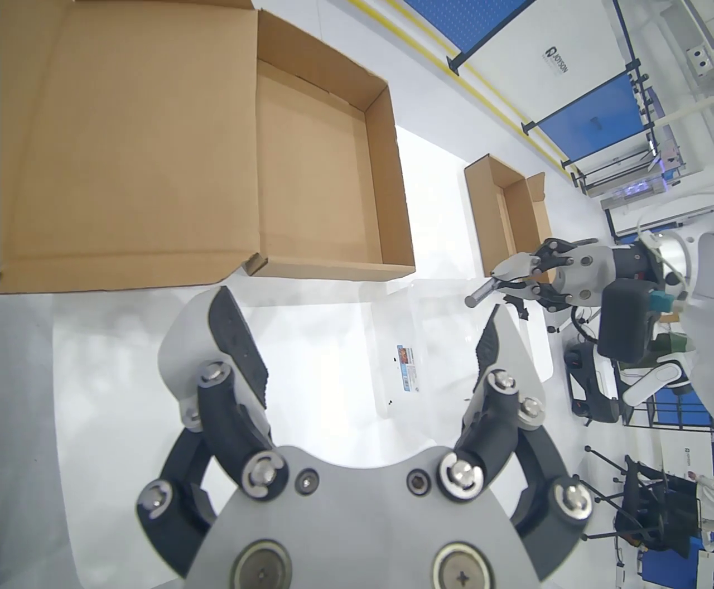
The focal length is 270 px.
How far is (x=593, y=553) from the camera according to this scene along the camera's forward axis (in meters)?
2.266

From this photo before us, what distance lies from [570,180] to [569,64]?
2.110 metres

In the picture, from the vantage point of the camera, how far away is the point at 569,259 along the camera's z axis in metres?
0.278

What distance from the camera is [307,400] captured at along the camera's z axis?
318 millimetres

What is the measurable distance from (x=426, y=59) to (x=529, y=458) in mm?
2836

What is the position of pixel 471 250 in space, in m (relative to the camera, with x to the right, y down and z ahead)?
(0.260, -0.106, 0.619)

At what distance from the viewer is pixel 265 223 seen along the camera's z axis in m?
0.328

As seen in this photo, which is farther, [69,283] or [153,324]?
[153,324]

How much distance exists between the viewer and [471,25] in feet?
6.596

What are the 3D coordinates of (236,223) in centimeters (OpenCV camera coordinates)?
(-11.8, -6.8, 25.0)

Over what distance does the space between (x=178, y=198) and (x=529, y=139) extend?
4.488 m

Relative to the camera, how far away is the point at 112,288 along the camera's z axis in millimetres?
176

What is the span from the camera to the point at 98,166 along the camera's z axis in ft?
0.737

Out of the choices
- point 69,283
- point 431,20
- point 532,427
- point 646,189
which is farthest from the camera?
point 646,189

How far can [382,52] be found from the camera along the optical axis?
1.699 meters

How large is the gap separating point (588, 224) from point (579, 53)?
2.615 metres

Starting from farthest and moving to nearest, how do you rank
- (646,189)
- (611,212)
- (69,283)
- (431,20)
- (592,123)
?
(611,212), (646,189), (592,123), (431,20), (69,283)

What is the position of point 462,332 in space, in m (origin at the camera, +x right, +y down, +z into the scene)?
(0.208, 0.076, 0.543)

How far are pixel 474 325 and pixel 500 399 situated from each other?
54.2 centimetres

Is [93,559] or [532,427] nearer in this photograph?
[532,427]

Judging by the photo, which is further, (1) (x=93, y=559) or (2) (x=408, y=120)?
(2) (x=408, y=120)

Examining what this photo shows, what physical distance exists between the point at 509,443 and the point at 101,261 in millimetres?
300

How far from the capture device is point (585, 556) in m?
2.164
